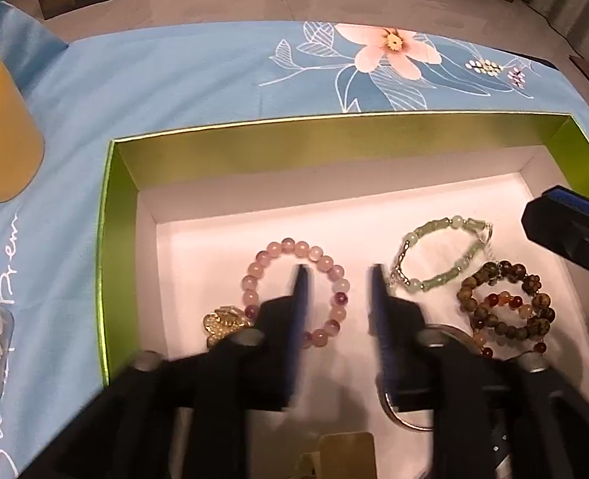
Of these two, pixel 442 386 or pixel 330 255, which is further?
pixel 330 255

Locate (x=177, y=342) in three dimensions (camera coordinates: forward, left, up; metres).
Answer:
(0.155, 0.059, -0.052)

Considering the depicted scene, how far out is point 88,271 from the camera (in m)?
0.16

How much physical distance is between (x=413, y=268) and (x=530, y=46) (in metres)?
1.92

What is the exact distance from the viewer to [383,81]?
9.89 inches

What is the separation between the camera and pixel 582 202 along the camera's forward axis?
0.10m

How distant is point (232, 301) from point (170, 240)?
4.7cm

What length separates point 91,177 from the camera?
186 millimetres

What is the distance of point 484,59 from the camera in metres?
0.30

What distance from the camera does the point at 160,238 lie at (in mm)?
175

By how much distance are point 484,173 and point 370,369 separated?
15.7cm

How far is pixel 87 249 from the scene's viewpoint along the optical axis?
0.17 metres

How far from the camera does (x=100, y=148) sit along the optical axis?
0.640ft

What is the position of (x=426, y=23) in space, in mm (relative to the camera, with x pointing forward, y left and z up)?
(1159, -561, 934)

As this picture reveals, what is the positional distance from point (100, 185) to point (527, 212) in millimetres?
225

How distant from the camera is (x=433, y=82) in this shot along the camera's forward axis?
0.858 feet

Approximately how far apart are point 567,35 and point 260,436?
8.742 feet

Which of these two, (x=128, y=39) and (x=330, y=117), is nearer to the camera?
(x=330, y=117)

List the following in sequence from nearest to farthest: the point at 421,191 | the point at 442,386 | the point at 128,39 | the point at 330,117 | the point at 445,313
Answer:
1. the point at 442,386
2. the point at 330,117
3. the point at 445,313
4. the point at 421,191
5. the point at 128,39

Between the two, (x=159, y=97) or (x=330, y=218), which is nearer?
(x=330, y=218)

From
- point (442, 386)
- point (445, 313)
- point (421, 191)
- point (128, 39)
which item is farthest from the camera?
point (128, 39)

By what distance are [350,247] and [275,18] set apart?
1.16 metres

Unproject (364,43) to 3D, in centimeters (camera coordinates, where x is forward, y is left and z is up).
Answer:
(27.3, -6.3, 18.4)
